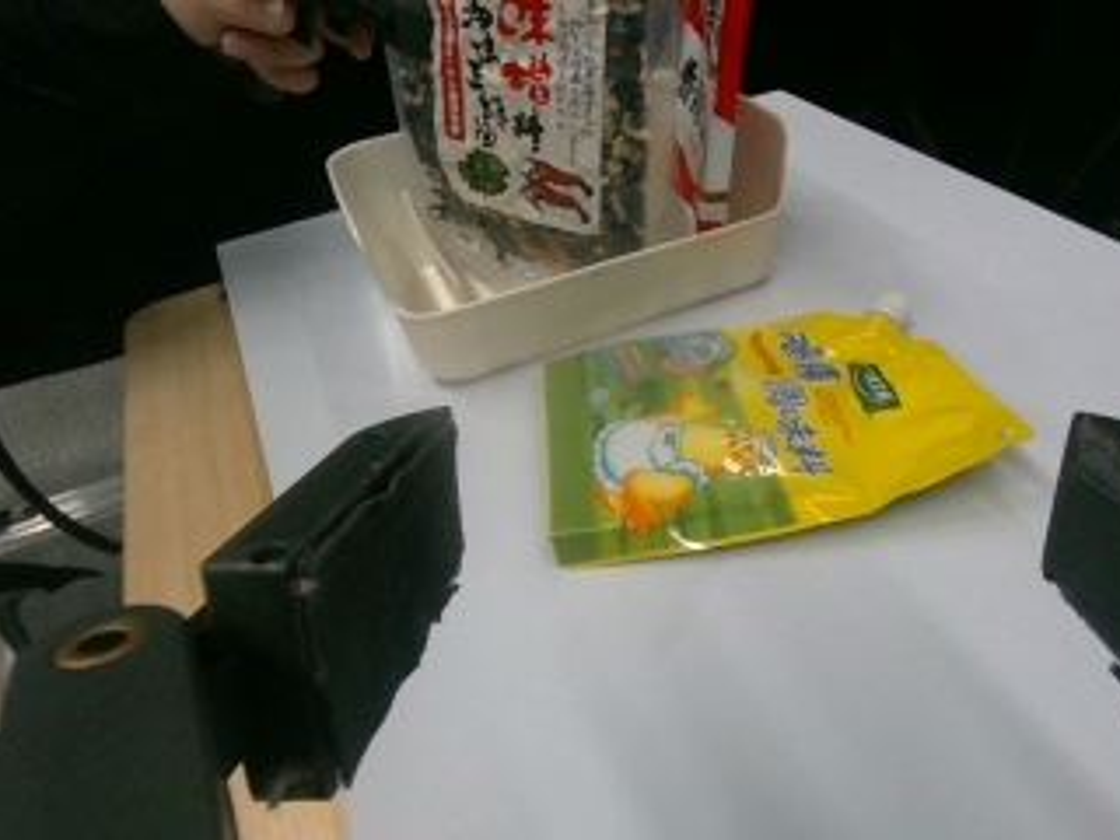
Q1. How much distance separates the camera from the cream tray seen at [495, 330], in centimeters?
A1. About 38.1 centimeters from the camera.

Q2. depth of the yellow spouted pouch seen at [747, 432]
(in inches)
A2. Looks like 13.1 inches.

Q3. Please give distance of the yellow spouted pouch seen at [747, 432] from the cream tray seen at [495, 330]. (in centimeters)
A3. About 14.0 centimeters apart.

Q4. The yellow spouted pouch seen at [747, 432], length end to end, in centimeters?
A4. Probably 20.0 centimeters.

